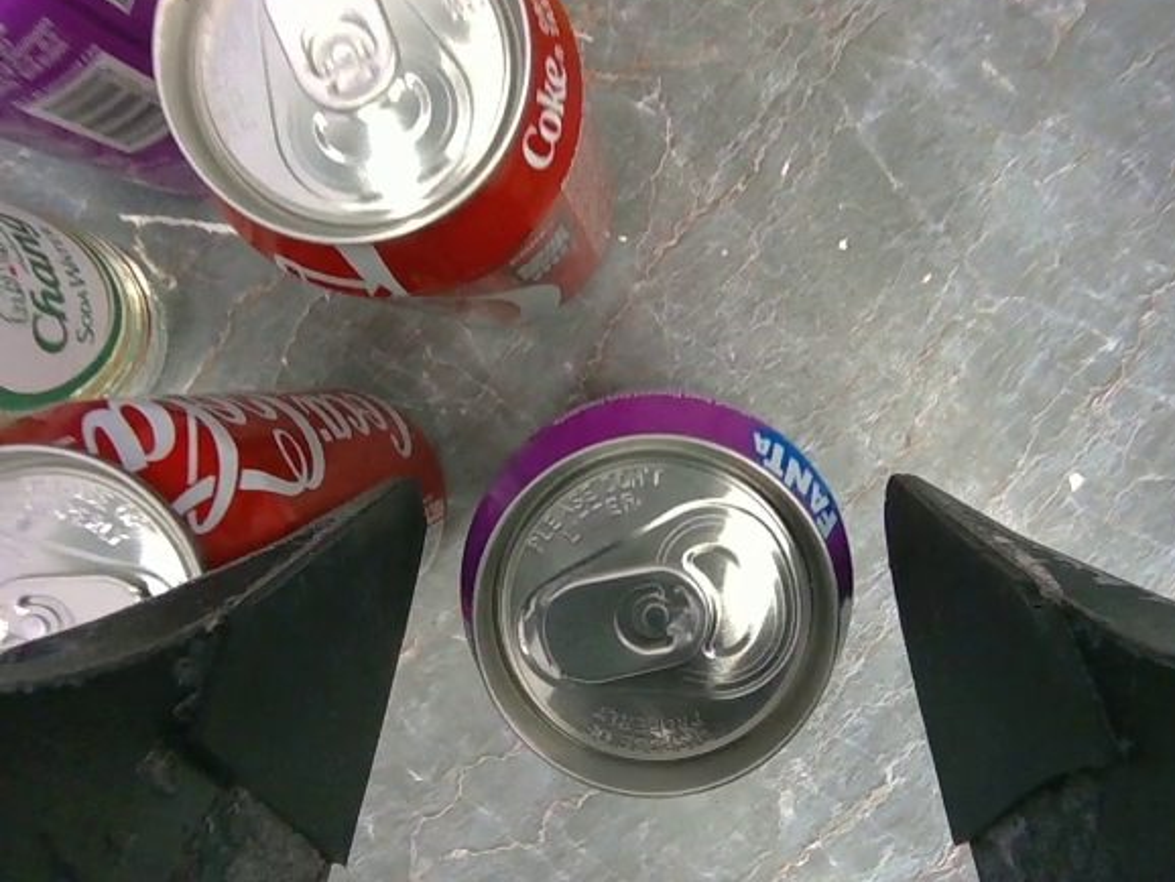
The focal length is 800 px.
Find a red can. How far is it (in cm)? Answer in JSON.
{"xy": [368, 70], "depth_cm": 11.2}
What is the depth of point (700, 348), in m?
0.226
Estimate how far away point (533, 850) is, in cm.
23.0
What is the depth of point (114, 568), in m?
0.115
